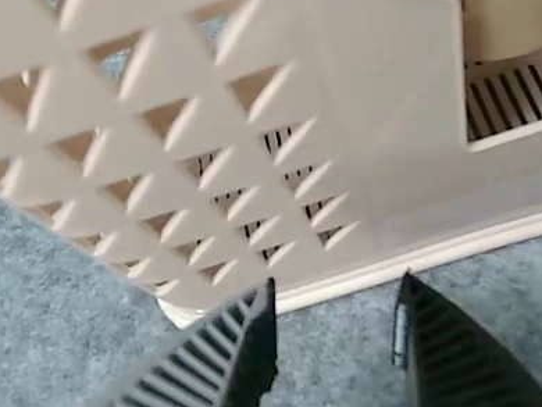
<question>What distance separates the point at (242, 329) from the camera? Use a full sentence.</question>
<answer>Seen from the camera, the point at (242, 329) lies at a depth of 11.2 centimeters.</answer>
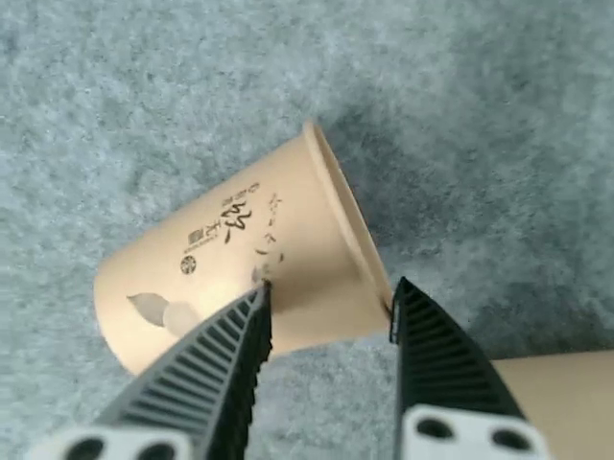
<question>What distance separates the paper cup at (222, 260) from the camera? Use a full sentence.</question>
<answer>Seen from the camera, the paper cup at (222, 260) lies at a depth of 13.9 centimeters.</answer>
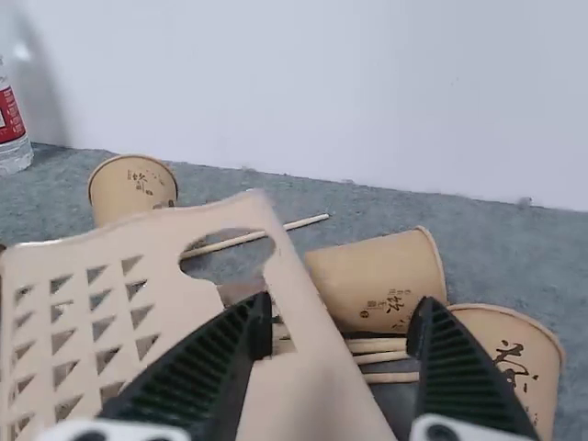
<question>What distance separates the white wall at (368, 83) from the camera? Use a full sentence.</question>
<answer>Seen from the camera, the white wall at (368, 83) lies at a depth of 43.1 centimeters.</answer>
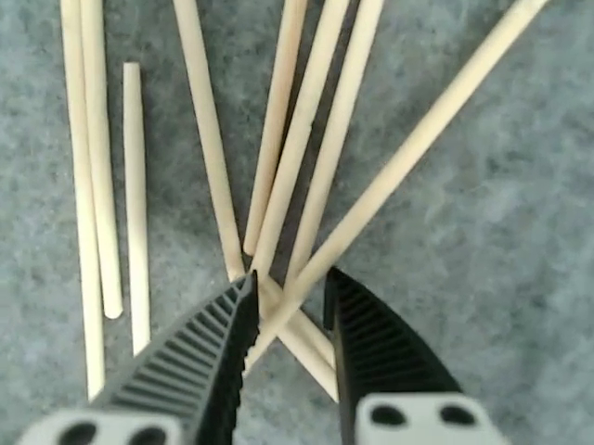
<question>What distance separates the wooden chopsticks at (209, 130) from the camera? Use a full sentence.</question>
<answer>Seen from the camera, the wooden chopsticks at (209, 130) lies at a depth of 12.6 centimeters.</answer>
